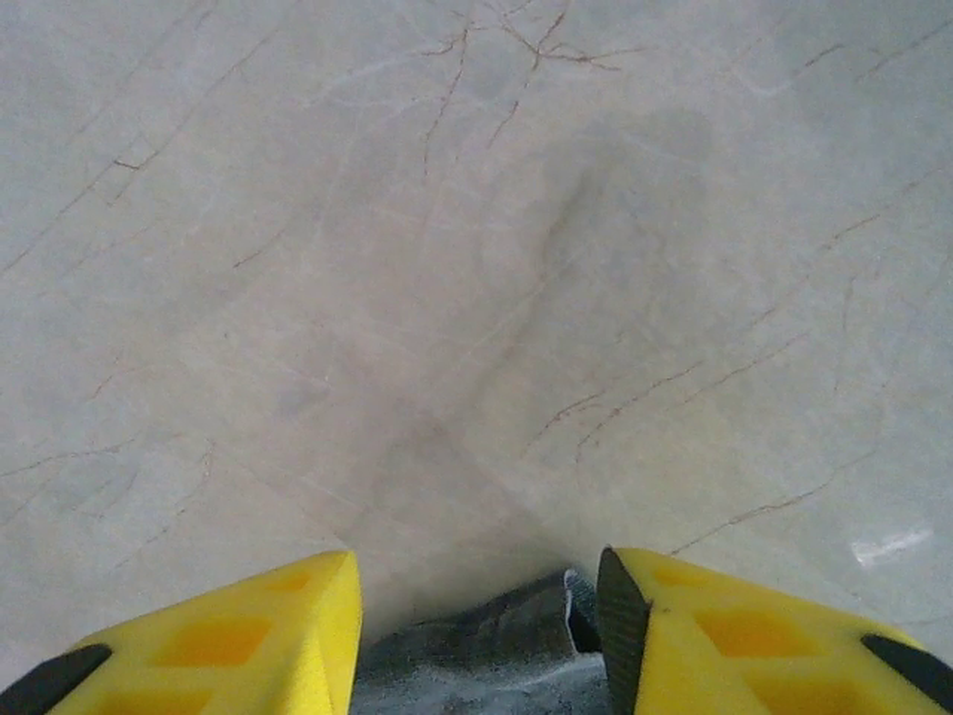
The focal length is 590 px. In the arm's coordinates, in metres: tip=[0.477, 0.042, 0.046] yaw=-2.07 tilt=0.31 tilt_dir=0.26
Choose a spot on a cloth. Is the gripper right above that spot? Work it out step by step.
Cloth: at (521, 654)
Spot straight below the gripper: (509, 492)
Gap right in the image ≈ 0.005 m
Gap up in the image ≈ -0.024 m
Image right, in the arm's axes = (cos(yaw), sin(yaw)) = (cos(-2.07), sin(-2.07)) = (-0.479, -0.878)
Image up, in the arm's axes = (-sin(yaw), cos(yaw)) = (0.878, -0.479)
Move = gap right × image right + gap up × image up = 0.005 × (-0.479, -0.878) + (-0.024) × (0.878, -0.479) = (-0.023, 0.007) m
New position = tip + move = (0.477, 0.042) + (-0.023, 0.007) = (0.454, 0.049) m
Distance to move = √((-0.023)² + 0.007²) = 0.024 m
Lined up (within 0.02 m)? 0.024 ≥ 0.02, so no
